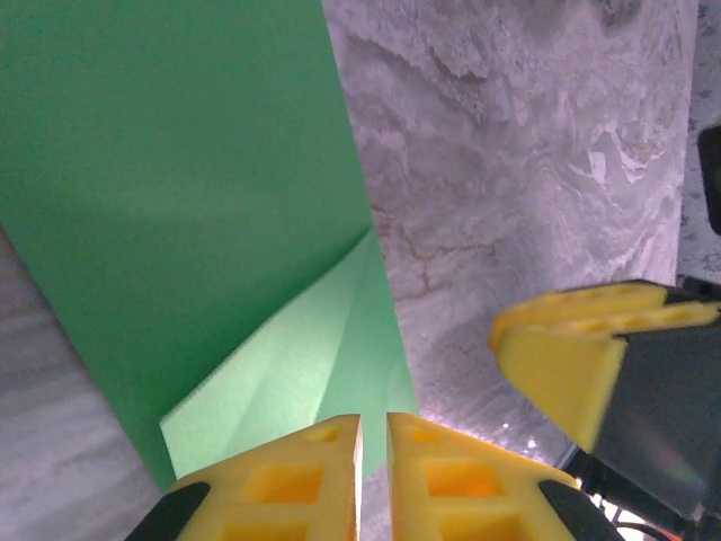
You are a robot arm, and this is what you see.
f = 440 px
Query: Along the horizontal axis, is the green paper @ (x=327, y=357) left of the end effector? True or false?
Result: true
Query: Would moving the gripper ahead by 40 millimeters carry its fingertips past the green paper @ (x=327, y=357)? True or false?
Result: false
